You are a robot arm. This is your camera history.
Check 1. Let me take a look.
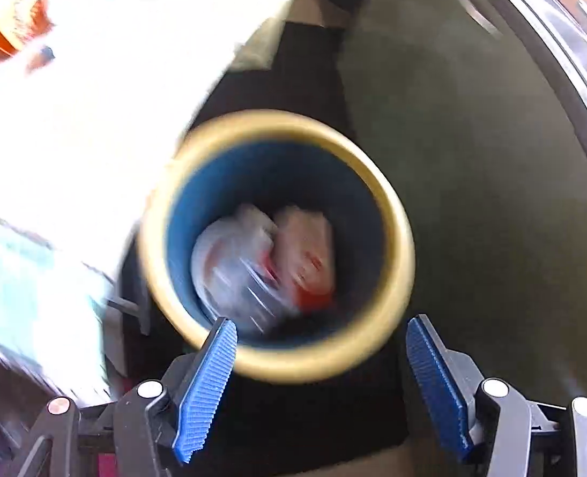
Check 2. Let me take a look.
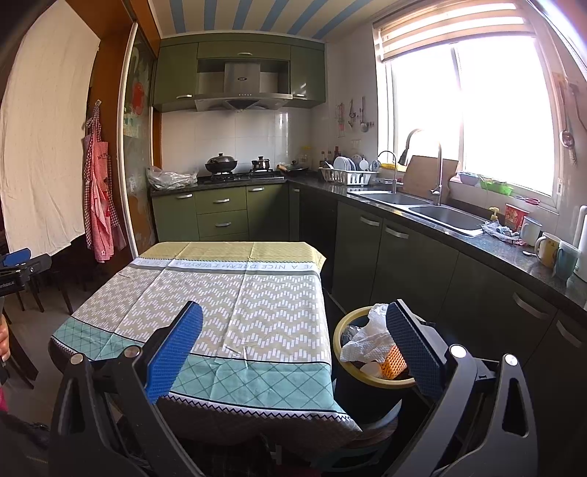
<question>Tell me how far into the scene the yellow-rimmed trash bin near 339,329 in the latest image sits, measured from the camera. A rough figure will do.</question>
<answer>43 cm</answer>
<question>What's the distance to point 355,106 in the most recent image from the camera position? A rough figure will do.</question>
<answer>174 cm</answer>
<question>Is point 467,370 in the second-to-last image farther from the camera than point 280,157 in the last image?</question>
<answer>nope</answer>
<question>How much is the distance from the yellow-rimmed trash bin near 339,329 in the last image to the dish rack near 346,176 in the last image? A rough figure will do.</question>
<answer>133 cm</answer>
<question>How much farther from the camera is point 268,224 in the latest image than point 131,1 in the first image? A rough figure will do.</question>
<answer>188 cm</answer>
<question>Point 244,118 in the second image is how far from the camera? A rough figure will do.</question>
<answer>219 cm</answer>
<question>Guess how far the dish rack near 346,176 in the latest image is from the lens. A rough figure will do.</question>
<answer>156 cm</answer>
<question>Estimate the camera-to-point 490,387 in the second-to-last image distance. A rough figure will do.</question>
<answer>8 cm</answer>
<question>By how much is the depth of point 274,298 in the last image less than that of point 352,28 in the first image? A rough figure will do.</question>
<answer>54 cm</answer>
